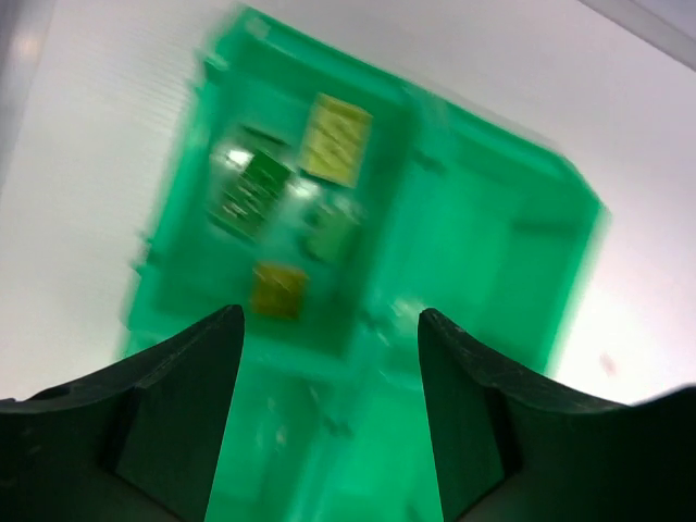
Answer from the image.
<question>Is a small rightward camera yaw a good way to centre the bright green plastic four-compartment tray at [476, 228]?
Options: yes | no</question>
<answer>yes</answer>
<question>Do you agree or disagree: the gripper isn't to the left of the green lego at [250, 196] in the wrist camera image.
Options: disagree | agree</question>
<answer>agree</answer>
